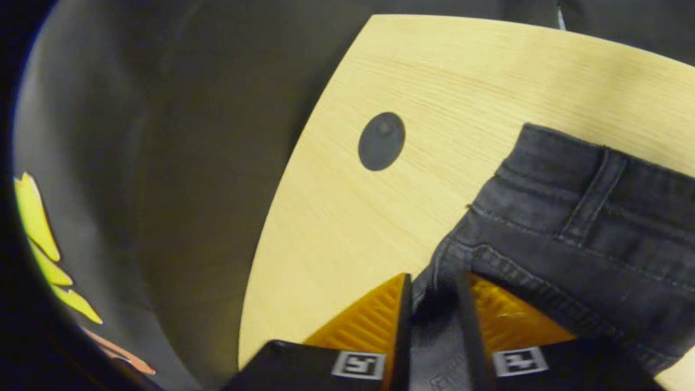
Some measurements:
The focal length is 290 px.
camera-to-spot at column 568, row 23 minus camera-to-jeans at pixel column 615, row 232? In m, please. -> 0.319 meters.
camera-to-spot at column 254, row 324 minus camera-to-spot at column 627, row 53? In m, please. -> 0.358 meters.
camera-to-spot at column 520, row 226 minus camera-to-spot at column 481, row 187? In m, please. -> -0.027 meters.
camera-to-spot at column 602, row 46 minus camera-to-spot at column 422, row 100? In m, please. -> -0.116 meters.
